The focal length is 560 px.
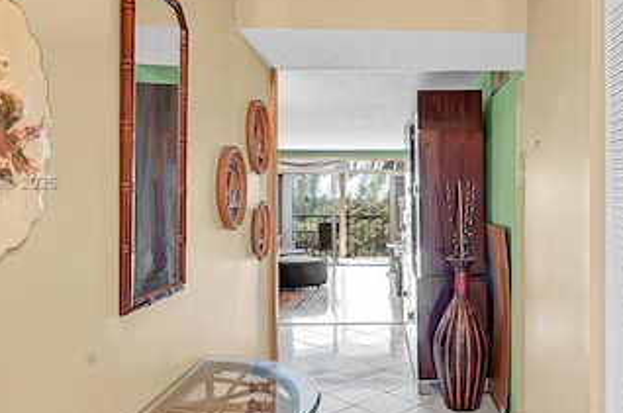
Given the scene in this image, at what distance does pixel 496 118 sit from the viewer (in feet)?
12.6

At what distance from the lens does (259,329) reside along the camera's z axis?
9.43 feet

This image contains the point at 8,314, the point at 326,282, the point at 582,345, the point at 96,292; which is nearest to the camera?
the point at 8,314

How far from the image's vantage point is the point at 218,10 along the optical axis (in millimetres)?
2152

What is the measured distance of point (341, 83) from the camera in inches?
183

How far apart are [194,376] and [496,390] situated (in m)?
2.49

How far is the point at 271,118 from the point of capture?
10.2 feet

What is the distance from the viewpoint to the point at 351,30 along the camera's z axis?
2301 mm

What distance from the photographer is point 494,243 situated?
3711 millimetres

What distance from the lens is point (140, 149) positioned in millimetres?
1504

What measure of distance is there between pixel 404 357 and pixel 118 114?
4.11 m

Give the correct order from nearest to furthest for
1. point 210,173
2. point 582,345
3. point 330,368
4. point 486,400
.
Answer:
point 582,345 < point 210,173 < point 486,400 < point 330,368

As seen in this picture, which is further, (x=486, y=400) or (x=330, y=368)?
(x=330, y=368)

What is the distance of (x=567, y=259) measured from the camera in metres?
1.75

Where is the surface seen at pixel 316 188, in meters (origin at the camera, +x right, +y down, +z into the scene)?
(0.17, -0.35, 11.20)

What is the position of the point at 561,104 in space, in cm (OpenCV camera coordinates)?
(85, -35, 177)

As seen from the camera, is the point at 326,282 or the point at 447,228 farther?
the point at 326,282

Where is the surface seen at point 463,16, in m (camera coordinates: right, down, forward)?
(0.63, -0.79, 2.21)

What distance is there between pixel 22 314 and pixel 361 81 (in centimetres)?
375

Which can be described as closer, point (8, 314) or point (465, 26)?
point (8, 314)

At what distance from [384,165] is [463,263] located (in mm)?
6095

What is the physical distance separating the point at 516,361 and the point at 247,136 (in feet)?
6.89

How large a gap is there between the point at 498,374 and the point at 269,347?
1.56m
